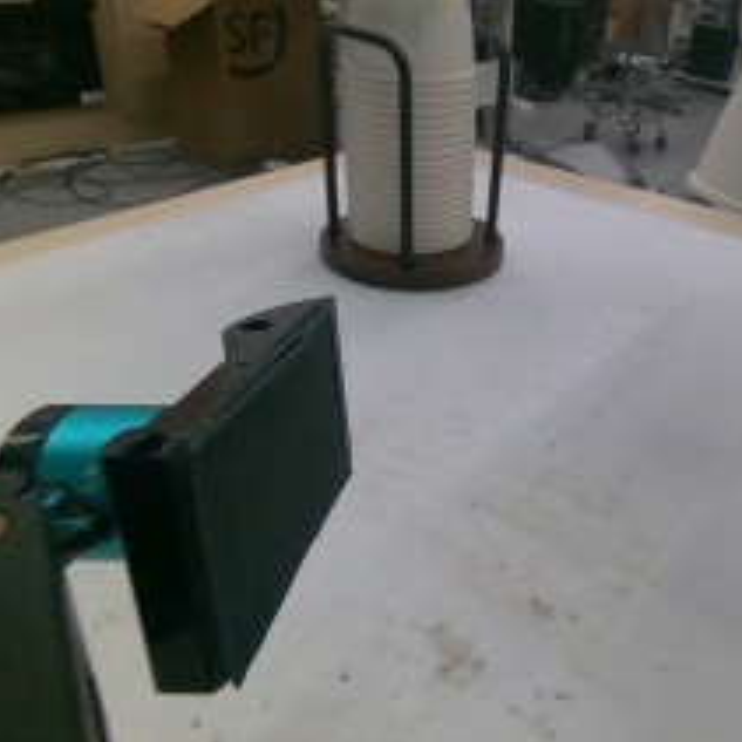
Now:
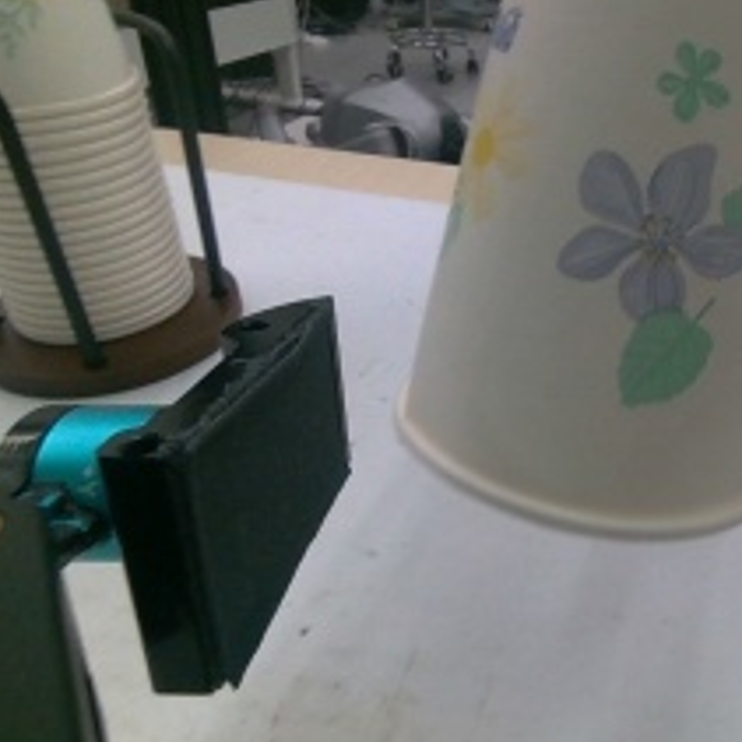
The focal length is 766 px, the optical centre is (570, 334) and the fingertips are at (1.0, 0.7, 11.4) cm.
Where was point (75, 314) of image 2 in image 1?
[404, 230]
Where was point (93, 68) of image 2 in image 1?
[457, 57]
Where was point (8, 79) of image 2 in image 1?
[410, 56]
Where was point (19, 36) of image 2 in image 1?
[423, 29]
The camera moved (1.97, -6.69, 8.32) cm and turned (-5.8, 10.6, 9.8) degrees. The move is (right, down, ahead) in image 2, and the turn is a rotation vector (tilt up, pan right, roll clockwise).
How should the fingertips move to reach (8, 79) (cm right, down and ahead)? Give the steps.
Match in image 1: (410, 56)
Lens distortion: small
Corrected for the turn = (410, 56) rotated by (5.8, -10.6, -9.8) degrees = (185, -9)
Parallax in x = 185 - 8 = 177 px
Pixels from centre = 185 - 570 = -385 px
Depth = (focal length * move right - pixels from centre * move ahead) / parallax = (766 * 1.97 - (-385) * 8.32) / 177 = (1509.02 - (-3203.2)) / 177 = 4712.22 / 177 = 26.6 cm
Right of the camera ≈ -19.7 cm
Down from the camera ≈ -9.0 cm
From the fingertips = (right, down, depth) - fingertips = (-19.7, -9.0, 26.6) - (1.0, 0.7, 11.4) = (-20.7, -9.7, 15.2) cm
If I closed now, would that point be between the fingertips? no
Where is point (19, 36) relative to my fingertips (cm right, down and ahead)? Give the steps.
Match in image 1: (423, 29)
Lens distortion: small
Corrected for the turn = (423, 29) rotated by (5.8, -10.6, -9.8) degrees = (194, -42)
Parallax in x = 194 - 19 = 175 px
Pixels from centre = 194 - 570 = -376 px
Depth = (focal length * move right - pixels from centre * move ahead) / parallax = (766 * 1.97 - (-376) * 8.32) / 175 = (1509.02 - (-3128.32)) / 175 = 4637.34 / 175 = 26.5 cm
Right of the camera ≈ -19.3 cm
Down from the camera ≈ -10.4 cm
From the fingertips = (right, down, depth) - fingertips = (-19.3, -10.4, 26.5) - (1.0, 0.7, 11.4) = (-20.3, -11.1, 15.1) cm
If I closed now, would that point be between the fingertips? no
